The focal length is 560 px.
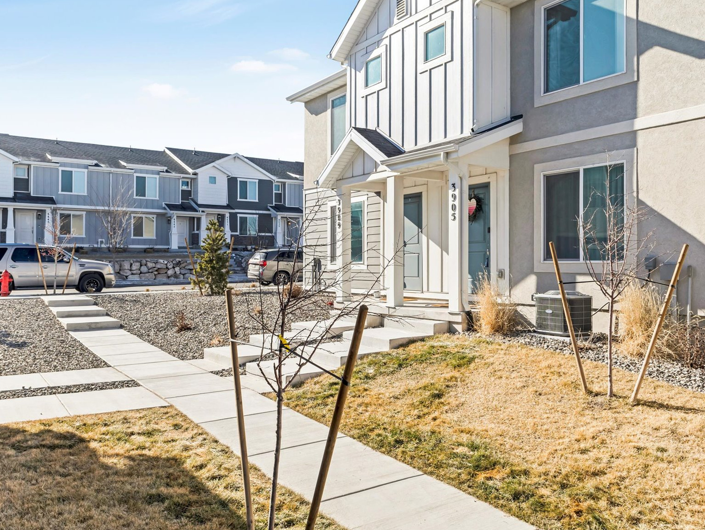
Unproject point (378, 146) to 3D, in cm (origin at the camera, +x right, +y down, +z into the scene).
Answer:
(50, -231, 1095)

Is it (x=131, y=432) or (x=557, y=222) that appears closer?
(x=131, y=432)

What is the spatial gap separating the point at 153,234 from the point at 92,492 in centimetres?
3505

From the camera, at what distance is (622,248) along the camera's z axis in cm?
823

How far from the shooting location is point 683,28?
763 cm

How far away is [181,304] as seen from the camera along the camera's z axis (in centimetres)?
1448

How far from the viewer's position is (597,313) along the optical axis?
8.51 m

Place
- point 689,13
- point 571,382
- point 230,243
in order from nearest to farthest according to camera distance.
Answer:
point 571,382, point 689,13, point 230,243

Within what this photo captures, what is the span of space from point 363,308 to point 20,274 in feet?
64.0

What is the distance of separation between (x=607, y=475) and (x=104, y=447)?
4326 millimetres

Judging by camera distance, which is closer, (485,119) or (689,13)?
(689,13)

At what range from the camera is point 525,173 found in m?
9.58

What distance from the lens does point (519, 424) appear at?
546 cm

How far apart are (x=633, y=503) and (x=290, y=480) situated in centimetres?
248

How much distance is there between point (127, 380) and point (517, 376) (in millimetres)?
5360

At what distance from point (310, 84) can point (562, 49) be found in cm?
745

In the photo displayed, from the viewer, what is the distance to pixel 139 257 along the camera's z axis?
28812 millimetres

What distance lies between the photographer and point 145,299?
15.5 meters

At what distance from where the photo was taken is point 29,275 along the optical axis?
1875 cm

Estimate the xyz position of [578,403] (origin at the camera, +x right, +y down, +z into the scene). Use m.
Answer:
(2.32, 1.41, 5.83)

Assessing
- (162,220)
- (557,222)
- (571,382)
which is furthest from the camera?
(162,220)

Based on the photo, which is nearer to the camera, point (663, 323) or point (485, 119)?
point (663, 323)

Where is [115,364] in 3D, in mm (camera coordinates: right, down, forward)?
(-3823, 1598, 9044)
